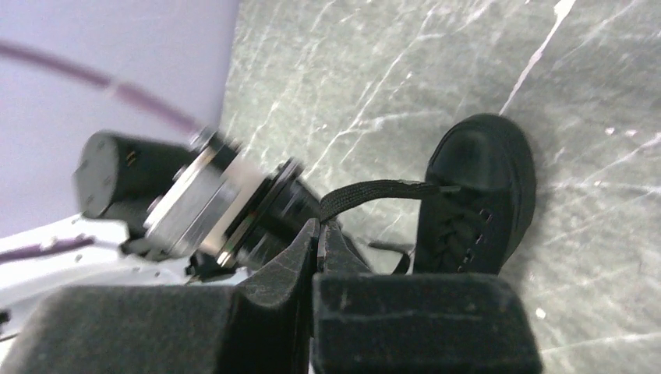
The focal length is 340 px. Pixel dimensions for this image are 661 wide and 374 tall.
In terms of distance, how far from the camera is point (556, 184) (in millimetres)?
246

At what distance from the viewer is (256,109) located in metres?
0.58

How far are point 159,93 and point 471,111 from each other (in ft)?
1.85

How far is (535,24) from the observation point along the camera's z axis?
0.799 ft

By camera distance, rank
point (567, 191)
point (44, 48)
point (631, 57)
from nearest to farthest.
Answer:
point (631, 57) → point (567, 191) → point (44, 48)

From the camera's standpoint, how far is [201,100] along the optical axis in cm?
67.5

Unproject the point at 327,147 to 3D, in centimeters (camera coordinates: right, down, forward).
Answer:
(-1.2, -5.0, 44.5)

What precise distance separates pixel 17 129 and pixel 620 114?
0.76 m

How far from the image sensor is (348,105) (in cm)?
40.4

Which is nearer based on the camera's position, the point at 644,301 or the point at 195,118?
the point at 644,301

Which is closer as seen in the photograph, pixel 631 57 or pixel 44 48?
pixel 631 57

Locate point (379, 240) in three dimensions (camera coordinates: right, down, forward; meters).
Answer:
(0.049, 0.063, 0.390)

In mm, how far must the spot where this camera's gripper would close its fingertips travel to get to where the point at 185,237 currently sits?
70

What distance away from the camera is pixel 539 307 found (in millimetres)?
264

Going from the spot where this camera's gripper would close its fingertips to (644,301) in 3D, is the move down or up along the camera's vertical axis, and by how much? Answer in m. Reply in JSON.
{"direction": "down", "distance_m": 0.056}

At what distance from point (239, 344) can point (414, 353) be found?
19mm

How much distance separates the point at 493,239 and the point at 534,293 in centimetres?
6.6

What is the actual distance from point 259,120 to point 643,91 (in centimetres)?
49.3

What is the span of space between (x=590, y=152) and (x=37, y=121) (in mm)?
732

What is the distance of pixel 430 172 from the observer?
11.27 inches

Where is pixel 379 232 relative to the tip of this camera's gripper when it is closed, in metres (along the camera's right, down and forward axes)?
(0.056, 0.035, 0.240)

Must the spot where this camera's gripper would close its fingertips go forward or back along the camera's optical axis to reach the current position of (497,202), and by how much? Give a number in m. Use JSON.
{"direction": "forward", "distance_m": 0.091}

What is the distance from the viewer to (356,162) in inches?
15.98

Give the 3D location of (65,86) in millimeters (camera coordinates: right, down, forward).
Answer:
(-433, -158, 533)

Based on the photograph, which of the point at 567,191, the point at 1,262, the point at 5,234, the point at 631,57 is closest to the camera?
the point at 631,57

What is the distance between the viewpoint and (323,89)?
43.9 cm
